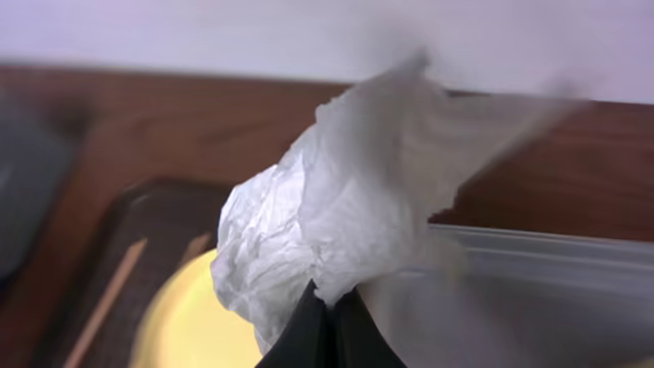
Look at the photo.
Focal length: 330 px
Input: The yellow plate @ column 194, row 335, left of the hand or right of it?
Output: left
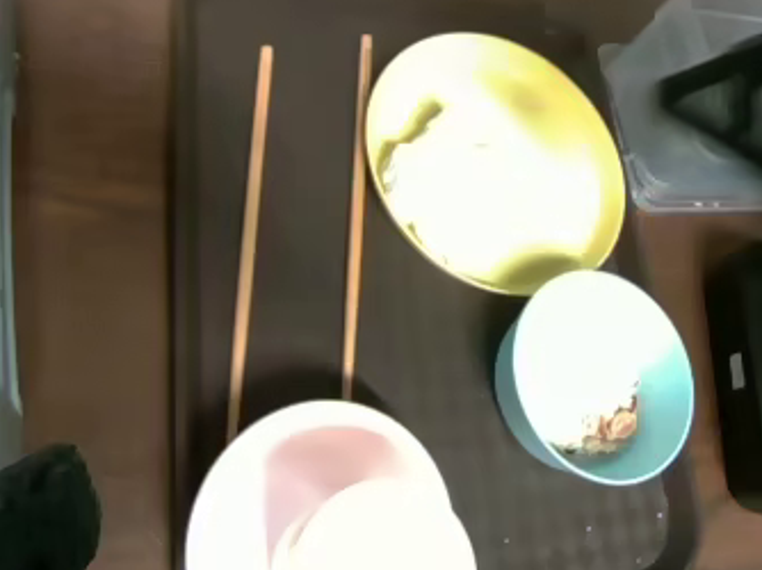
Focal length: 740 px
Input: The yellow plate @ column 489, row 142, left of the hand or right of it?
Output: right
